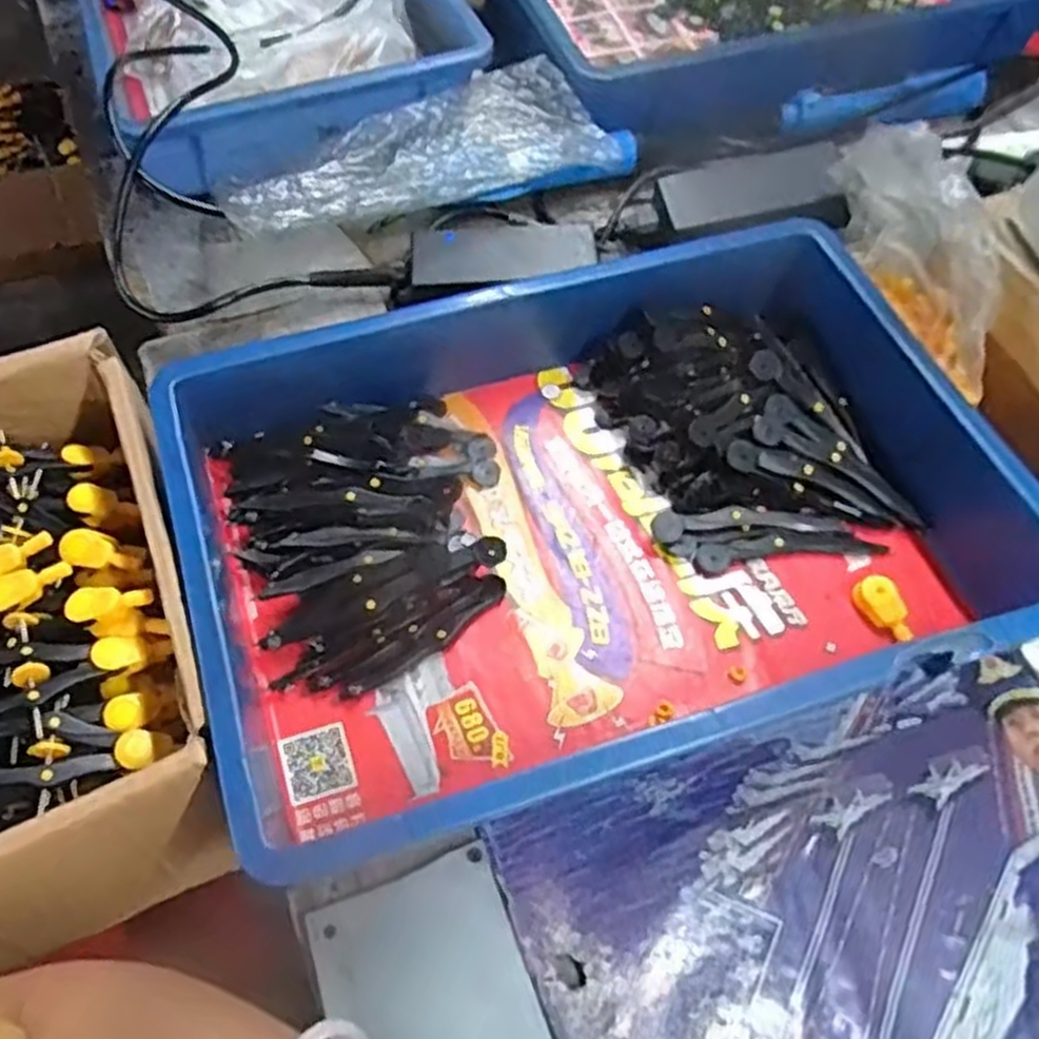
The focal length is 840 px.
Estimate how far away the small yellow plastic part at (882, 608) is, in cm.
47.1
